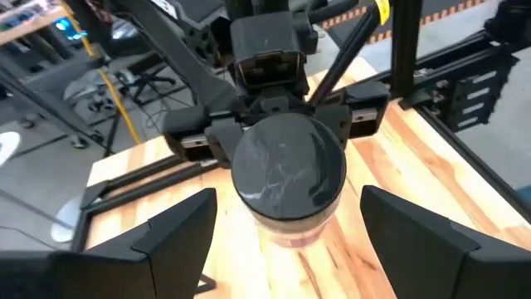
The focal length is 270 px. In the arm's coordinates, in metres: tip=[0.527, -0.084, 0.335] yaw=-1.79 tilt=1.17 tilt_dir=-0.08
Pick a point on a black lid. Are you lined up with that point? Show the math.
Black lid: at (288, 162)
Going straight down, the gripper lands at: (292, 198)
Error right in the image ≈ 0.002 m
Error up in the image ≈ 0.010 m
Image right, in the arm's axes = (cos(yaw), sin(yaw)) = (cos(-1.79), sin(-1.79)) = (-0.217, -0.976)
Image up, in the arm's axes = (-sin(yaw), cos(yaw)) = (0.976, -0.217)
Move = error right × image right + error up × image up = 0.002 × (-0.217, -0.976) + 0.010 × (0.976, -0.217) = (0.009, -0.004) m
Goal = tip + move = (0.527, -0.084) + (0.009, -0.004) = (0.536, -0.088) m
Length of the move = √(0.009² + (-0.004)²) = 0.010 m
Lined up (within 0.02 m)? 0.010 < 0.02, so yes
